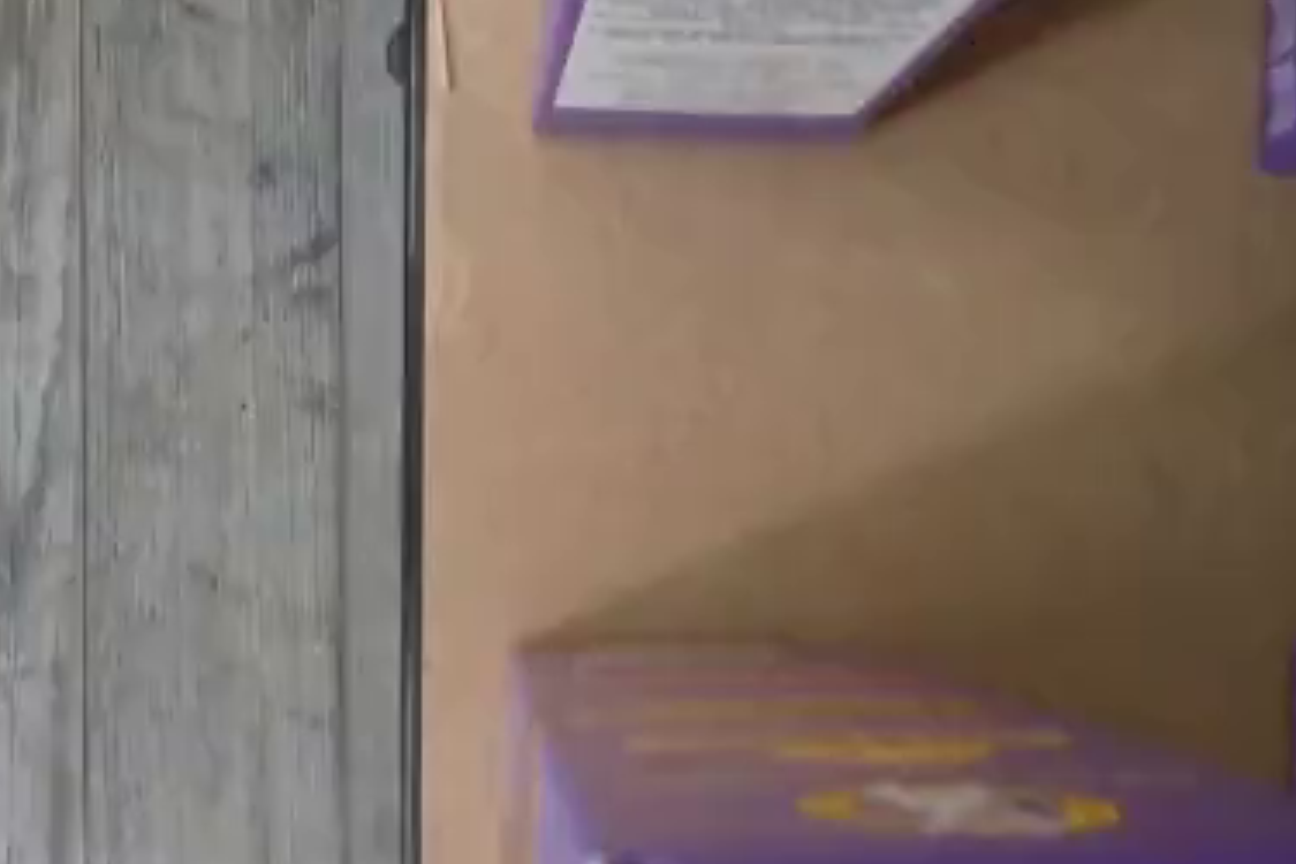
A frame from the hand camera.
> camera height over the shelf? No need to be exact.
31 cm
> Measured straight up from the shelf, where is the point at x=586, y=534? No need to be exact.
0 cm
